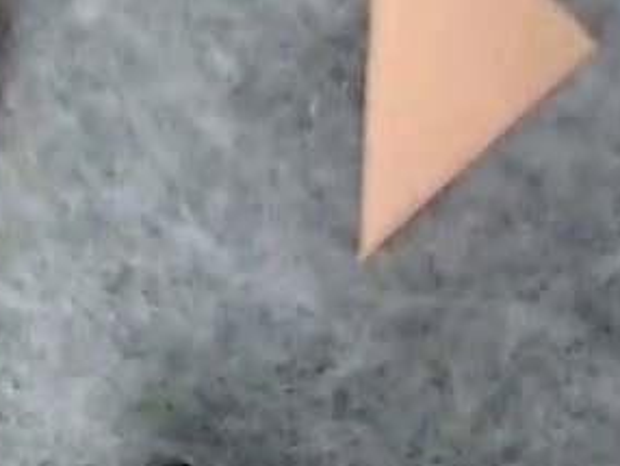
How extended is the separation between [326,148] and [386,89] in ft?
0.038

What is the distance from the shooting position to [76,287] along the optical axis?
117 millimetres

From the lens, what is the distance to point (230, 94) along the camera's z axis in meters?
0.119

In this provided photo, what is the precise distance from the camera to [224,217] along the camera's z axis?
119 millimetres

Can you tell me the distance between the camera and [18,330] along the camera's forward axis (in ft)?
0.380

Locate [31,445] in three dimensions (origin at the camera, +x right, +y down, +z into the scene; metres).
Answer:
(-0.034, 0.026, 0.116)

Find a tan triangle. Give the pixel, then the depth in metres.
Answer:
(451, 40), 0.114 metres

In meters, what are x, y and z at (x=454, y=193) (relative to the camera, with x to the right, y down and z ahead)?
(0.018, -0.005, 0.123)

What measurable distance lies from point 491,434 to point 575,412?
0.038ft

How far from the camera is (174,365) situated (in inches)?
4.67

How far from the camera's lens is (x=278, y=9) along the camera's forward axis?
0.120 metres

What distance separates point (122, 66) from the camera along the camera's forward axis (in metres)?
0.117

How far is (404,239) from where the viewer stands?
4.82 inches

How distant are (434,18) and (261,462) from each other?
0.186 feet

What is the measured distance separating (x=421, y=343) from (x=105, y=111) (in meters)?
0.048
